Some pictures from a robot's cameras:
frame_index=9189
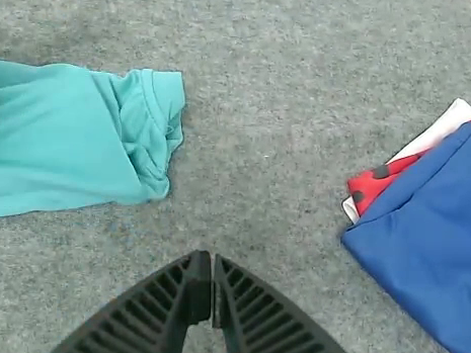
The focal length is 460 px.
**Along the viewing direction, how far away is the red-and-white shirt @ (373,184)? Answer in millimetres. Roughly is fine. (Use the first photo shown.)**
It's roughly 325 millimetres from the lens.

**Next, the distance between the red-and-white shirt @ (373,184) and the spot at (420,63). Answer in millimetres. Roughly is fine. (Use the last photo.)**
About 185 millimetres.

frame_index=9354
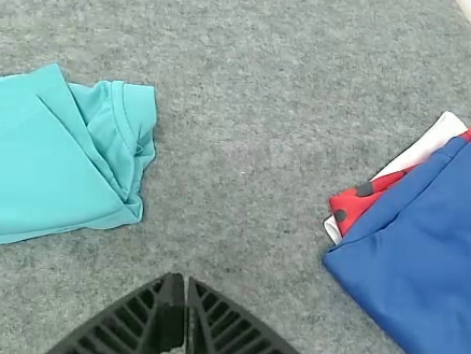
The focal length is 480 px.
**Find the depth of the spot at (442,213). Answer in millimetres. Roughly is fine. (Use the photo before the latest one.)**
Around 310 millimetres.

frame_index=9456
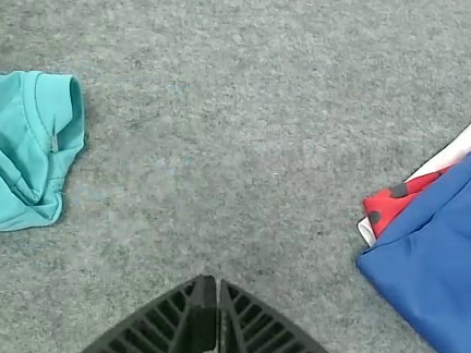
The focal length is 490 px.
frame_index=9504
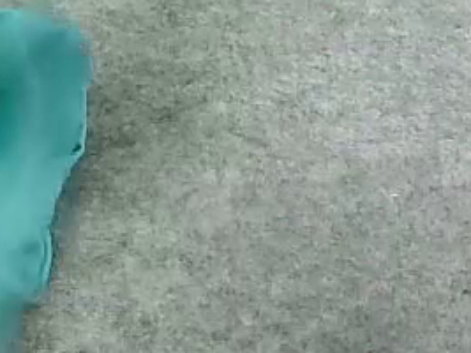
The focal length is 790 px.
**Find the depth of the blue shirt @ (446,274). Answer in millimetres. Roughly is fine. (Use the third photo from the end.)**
304 millimetres.

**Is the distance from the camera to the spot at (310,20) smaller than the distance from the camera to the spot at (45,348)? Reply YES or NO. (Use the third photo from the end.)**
NO

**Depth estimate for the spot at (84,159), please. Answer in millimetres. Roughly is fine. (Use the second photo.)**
Around 292 millimetres.

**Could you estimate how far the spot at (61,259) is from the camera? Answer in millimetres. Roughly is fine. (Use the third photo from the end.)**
About 276 millimetres.

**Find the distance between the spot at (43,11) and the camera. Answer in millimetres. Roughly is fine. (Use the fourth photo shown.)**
It's about 363 millimetres away.

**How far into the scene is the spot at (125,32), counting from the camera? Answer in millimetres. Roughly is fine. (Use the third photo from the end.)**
It's 380 millimetres away.

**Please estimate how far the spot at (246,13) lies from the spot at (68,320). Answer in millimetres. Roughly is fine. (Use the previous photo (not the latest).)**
That's roughly 284 millimetres.

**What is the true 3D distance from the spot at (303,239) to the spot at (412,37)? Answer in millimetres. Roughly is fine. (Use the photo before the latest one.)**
I get 249 millimetres.

